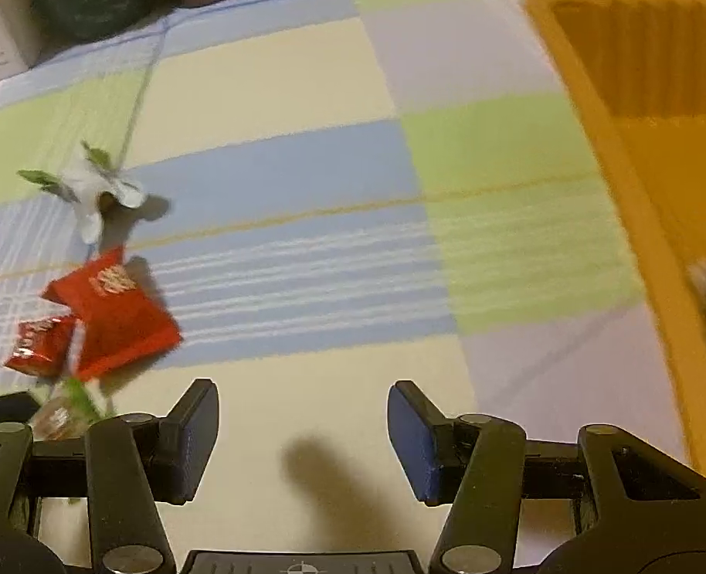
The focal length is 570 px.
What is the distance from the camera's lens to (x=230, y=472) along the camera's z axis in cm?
19.0

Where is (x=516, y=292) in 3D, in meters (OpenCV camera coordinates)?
(0.064, 0.003, 0.220)

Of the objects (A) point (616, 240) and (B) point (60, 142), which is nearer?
(A) point (616, 240)

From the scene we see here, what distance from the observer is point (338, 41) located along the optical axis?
379mm

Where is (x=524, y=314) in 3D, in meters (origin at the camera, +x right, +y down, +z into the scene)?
(0.065, 0.011, 0.213)

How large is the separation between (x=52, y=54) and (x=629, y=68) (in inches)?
19.76

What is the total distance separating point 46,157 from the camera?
352 mm

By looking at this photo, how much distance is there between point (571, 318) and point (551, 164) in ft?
0.30

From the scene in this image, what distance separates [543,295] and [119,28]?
0.46 meters

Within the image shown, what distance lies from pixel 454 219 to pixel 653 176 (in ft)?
0.33

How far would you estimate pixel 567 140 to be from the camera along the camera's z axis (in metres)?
0.27

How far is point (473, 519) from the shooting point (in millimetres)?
69

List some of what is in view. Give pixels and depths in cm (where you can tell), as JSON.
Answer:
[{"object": "tray", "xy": [612, 121]}, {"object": "red packets", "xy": [110, 314], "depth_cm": 22.2}]

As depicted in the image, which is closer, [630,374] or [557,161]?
[630,374]

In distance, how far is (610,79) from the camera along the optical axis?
259 mm

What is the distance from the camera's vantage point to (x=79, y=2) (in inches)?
17.40

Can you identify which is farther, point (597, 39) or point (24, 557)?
point (597, 39)

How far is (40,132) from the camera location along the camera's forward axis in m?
0.38
